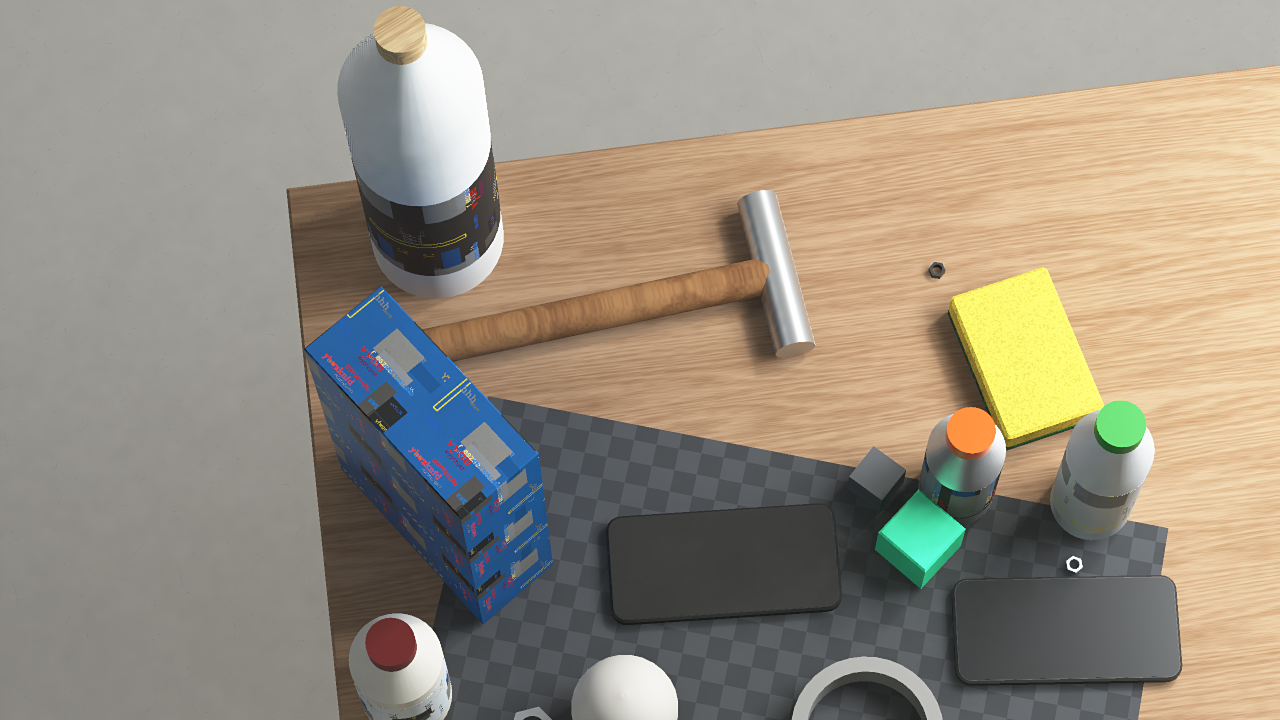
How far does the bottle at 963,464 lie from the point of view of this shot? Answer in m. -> 1.96 m
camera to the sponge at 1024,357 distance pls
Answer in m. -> 2.06 m
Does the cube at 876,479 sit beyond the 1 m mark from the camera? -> Yes
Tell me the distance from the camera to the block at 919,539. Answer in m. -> 2.00 m
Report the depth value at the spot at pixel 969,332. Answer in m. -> 2.07 m
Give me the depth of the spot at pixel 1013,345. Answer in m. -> 2.06 m
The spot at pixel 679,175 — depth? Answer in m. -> 2.14 m
